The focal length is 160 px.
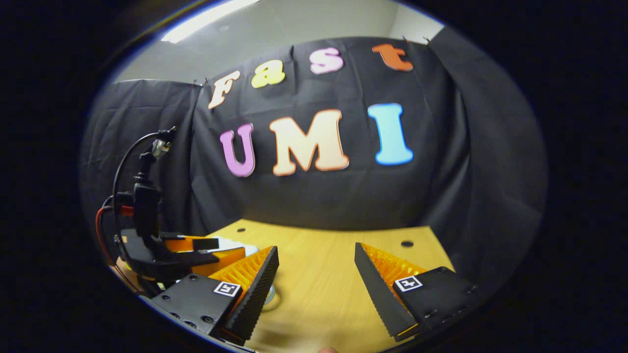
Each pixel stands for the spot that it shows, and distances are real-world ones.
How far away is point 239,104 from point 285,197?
690mm

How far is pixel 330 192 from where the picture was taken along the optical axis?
721mm

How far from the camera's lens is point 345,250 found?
559 mm

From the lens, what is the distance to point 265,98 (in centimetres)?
72.1

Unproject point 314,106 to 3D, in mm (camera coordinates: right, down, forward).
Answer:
(0, -396, 669)

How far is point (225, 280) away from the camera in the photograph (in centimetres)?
7.2

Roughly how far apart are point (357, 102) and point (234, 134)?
0.68 metres

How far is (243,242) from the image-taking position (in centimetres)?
64.7

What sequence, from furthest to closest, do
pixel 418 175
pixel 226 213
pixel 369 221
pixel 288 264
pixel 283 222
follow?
pixel 226 213
pixel 283 222
pixel 369 221
pixel 418 175
pixel 288 264

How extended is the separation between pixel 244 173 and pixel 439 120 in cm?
106.3

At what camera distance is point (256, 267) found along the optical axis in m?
0.10

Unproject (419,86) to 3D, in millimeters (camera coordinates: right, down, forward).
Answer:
(528, -537, 512)

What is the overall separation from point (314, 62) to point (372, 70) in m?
0.31

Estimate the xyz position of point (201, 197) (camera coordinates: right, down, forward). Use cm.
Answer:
(-80.4, 13.5, 90.8)

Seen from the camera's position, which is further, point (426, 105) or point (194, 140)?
point (194, 140)

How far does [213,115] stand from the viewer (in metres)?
0.82

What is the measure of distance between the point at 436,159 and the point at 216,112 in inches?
51.96

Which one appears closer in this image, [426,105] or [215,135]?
[426,105]

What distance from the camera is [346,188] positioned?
69.8cm

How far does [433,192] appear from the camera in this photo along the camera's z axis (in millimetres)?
607

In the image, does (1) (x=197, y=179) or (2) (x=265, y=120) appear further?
(1) (x=197, y=179)

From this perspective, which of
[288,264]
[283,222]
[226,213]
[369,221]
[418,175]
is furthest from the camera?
[226,213]

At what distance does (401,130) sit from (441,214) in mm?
538
